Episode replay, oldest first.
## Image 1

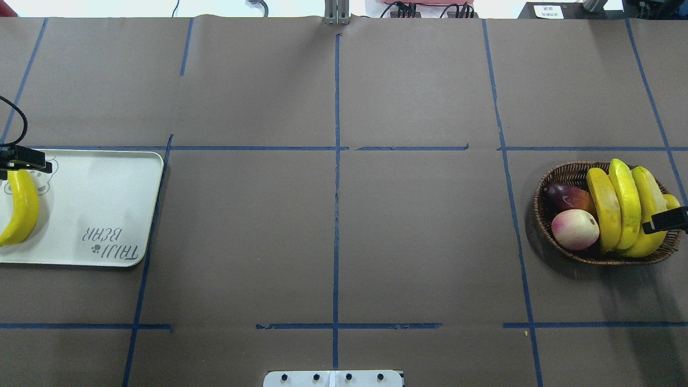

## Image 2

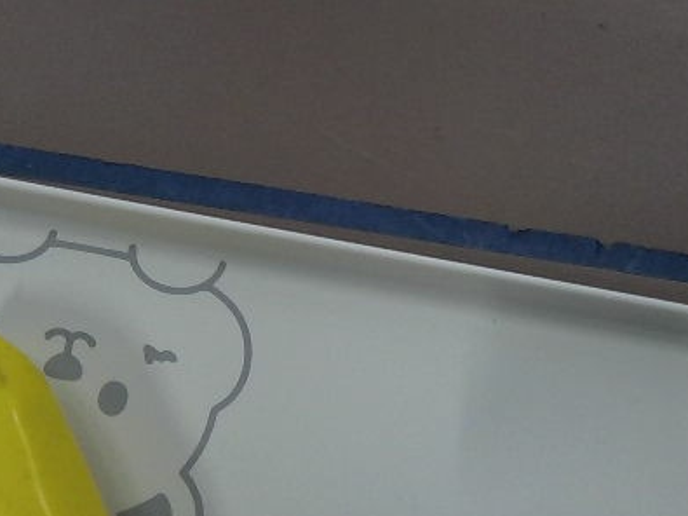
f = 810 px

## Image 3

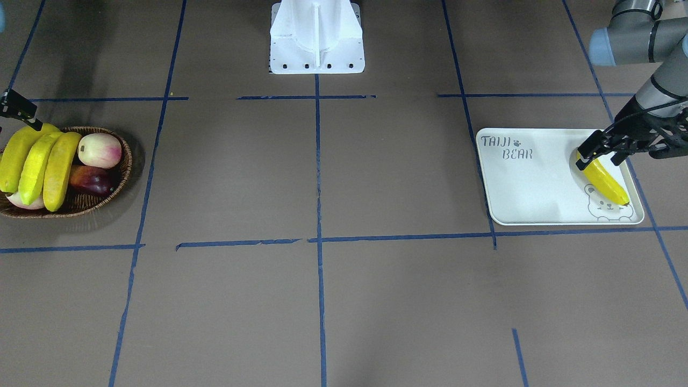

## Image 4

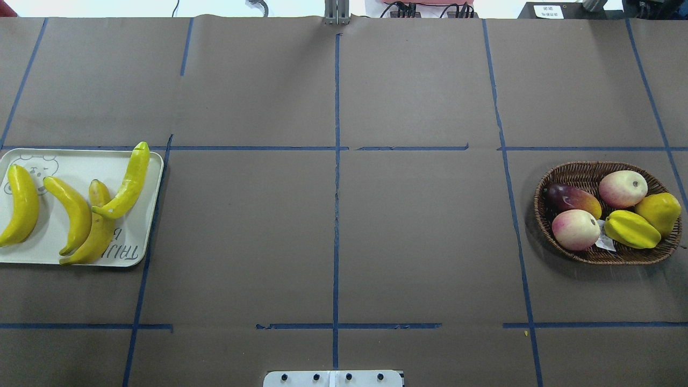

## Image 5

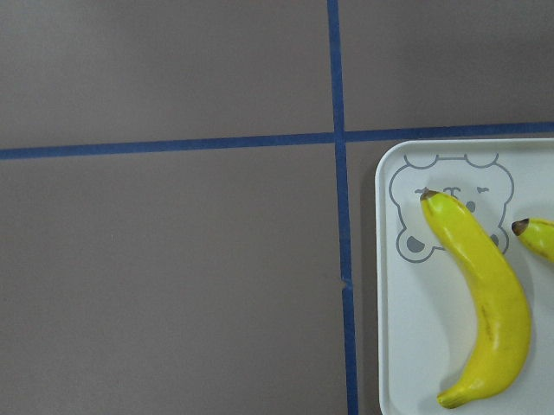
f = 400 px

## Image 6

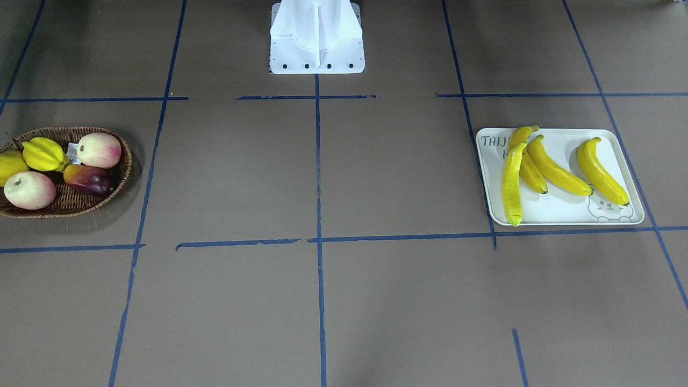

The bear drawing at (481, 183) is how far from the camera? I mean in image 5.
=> 37 cm
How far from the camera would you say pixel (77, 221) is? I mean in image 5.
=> 37 cm
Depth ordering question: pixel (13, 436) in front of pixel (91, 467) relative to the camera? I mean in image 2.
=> Yes
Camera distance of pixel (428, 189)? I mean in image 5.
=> 36 cm
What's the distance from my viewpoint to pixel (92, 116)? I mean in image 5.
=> 37 cm
